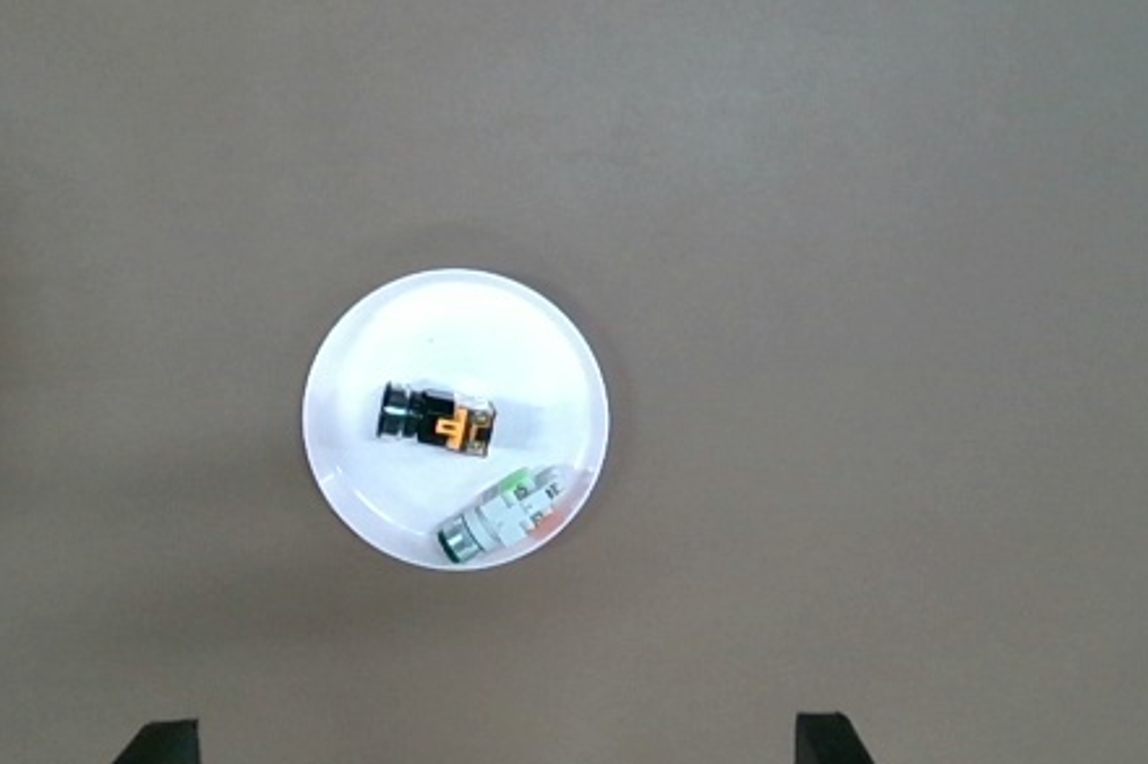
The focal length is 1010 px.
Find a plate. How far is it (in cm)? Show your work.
Location: (468, 332)
Edge pixels: (303, 419), (606, 419)
Size in pixels = 606 − 303 = 303 px
Physical size ≈ 18.4 cm
Depth = focal length × physical size ÷ size in pixels = 1010 × 18.4 ÷ 303 = 61.3 cm
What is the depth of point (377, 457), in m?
0.63
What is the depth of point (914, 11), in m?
0.60
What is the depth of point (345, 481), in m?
0.62
